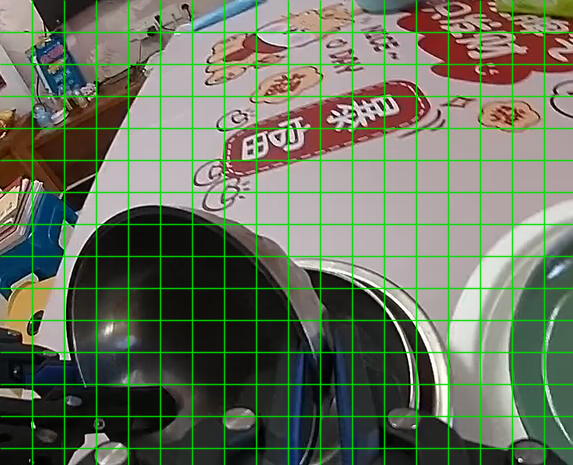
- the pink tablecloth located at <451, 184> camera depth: 11.4 in.
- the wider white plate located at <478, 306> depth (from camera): 7.8 in.
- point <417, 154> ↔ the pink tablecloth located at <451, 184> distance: 1.8 in.
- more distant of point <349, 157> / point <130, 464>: Point <349, 157>.
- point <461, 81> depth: 14.7 in.
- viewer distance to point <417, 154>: 12.7 in.
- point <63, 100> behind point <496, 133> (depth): 67.9 in.
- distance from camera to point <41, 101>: 83.5 in.
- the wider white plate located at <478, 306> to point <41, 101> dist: 104.1 in.
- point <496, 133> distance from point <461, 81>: 3.8 in.
